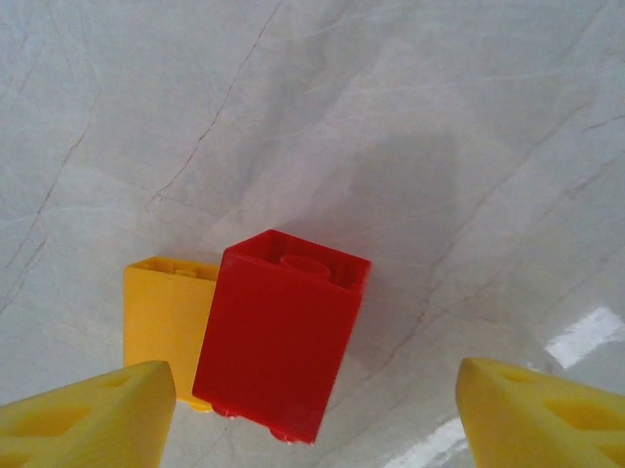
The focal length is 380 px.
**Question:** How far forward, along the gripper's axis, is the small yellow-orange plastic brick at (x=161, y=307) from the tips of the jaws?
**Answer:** About 2.0 cm.

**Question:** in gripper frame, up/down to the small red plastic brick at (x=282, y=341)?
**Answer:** 1.6 cm up.

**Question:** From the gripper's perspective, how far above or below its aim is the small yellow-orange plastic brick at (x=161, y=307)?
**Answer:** 0.6 cm up.

